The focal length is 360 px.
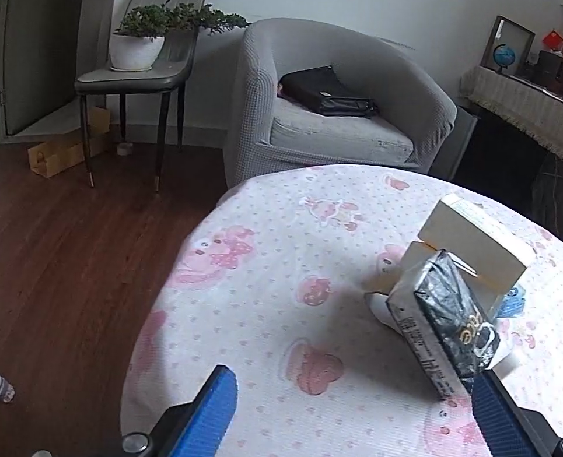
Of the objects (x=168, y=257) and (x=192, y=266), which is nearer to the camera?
(x=192, y=266)

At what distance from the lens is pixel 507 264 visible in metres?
0.195

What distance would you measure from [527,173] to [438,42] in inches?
30.34

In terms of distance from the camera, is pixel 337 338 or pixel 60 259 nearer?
pixel 337 338

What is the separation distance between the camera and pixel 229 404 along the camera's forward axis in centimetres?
10.8

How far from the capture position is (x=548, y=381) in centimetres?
18.3

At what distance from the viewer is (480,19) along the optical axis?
1.321 meters

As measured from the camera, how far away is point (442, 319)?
0.161 meters

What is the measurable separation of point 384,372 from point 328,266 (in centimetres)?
9.4

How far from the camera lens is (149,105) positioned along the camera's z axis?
63.27 inches

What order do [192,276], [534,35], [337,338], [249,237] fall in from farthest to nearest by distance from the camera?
1. [534,35]
2. [249,237]
3. [192,276]
4. [337,338]

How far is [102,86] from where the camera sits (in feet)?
3.622

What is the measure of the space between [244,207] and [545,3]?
77.21 inches

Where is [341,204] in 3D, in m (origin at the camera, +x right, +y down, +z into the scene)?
(0.057, -0.023, 0.339)

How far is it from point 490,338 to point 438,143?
107.6 cm

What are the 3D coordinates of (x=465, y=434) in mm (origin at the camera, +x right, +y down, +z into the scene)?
(96, 111, 152)

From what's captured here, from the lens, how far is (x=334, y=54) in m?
1.387

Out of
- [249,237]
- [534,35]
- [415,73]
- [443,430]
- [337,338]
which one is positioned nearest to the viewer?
[443,430]

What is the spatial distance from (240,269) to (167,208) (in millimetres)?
1067

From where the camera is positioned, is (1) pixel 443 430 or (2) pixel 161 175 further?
(2) pixel 161 175

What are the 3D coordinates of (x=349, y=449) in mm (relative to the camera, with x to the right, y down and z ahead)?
(29, 104, 144)

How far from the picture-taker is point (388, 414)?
162mm

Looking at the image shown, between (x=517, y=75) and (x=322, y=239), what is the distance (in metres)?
1.768
